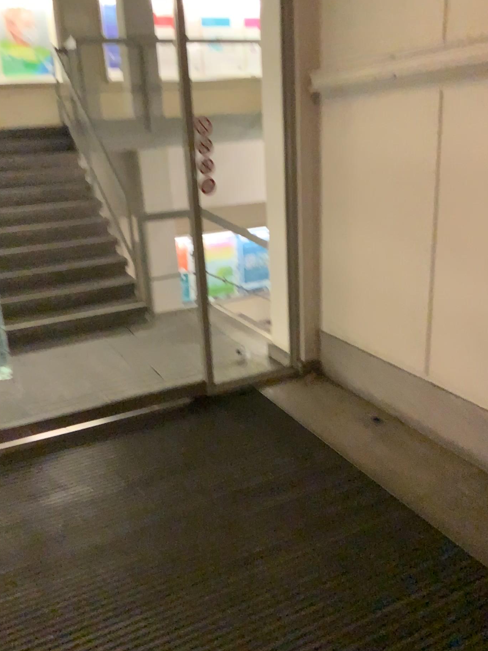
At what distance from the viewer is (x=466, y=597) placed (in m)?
1.94

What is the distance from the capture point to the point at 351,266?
10.8ft

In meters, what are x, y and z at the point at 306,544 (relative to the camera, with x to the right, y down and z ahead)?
(0.25, 0.86, 2.25)

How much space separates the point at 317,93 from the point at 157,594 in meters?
2.71

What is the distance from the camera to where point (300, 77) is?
10.6 ft

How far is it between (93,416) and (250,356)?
1211 millimetres

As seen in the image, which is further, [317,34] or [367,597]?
[317,34]

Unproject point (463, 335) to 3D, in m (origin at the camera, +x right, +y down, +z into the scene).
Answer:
(1.01, 0.05, 2.62)

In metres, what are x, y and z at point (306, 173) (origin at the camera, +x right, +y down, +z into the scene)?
(0.38, -0.92, 3.41)

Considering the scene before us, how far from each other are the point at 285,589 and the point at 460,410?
1255mm

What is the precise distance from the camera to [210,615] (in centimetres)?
194

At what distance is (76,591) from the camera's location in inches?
81.8

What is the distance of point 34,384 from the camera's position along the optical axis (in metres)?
3.82

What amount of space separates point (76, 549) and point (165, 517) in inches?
15.0

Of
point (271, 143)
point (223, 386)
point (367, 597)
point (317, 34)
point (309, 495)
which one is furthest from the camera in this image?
point (223, 386)

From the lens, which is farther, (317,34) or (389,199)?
(317,34)

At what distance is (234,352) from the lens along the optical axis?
4.19 m

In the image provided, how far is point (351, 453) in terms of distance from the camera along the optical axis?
9.34 ft

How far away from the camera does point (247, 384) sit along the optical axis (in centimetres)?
375

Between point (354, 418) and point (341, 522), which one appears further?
point (354, 418)

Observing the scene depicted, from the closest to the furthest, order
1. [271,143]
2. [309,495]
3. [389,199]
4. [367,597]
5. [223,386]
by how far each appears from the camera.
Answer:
[367,597], [309,495], [389,199], [271,143], [223,386]

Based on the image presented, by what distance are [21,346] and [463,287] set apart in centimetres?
351

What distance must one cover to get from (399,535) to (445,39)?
203cm
